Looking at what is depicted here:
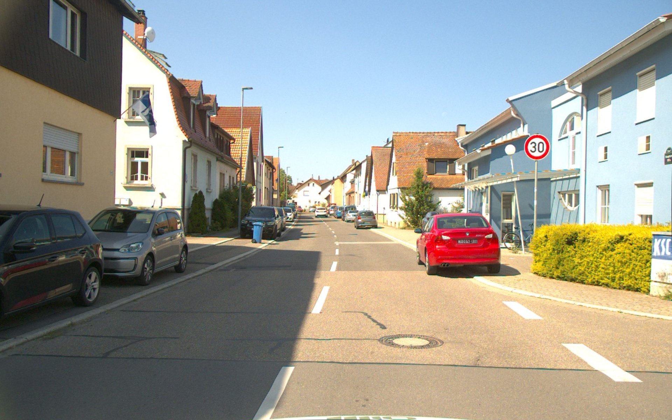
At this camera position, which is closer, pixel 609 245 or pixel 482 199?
pixel 609 245

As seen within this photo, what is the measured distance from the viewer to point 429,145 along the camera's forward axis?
4751 centimetres

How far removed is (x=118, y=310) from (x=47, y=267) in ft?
4.98

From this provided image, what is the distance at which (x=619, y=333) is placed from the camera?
24.1ft

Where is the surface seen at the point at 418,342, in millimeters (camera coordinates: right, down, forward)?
(925, 1548, 6759)

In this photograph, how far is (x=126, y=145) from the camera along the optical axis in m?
27.6

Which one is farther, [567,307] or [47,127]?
[47,127]

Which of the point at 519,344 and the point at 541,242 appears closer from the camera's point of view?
the point at 519,344

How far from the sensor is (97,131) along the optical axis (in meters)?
16.9

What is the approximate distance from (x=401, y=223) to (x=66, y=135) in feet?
108

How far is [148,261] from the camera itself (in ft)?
37.3

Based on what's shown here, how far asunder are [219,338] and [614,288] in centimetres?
787

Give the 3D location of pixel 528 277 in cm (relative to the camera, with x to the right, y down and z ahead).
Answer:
(439, 158, 1329)

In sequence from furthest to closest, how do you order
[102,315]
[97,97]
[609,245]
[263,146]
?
[263,146]
[97,97]
[609,245]
[102,315]

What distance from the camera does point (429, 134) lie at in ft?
158

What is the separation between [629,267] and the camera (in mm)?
10700

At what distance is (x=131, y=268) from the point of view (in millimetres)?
10764

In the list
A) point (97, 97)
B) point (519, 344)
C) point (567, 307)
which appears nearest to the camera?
point (519, 344)

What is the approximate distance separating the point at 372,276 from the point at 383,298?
3.64 metres

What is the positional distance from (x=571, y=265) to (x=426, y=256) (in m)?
3.25

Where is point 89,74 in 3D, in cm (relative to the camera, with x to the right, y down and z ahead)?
(-710, -354, 1588)

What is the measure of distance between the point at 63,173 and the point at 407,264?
1015 centimetres

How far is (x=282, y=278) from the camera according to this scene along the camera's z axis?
43.2 feet
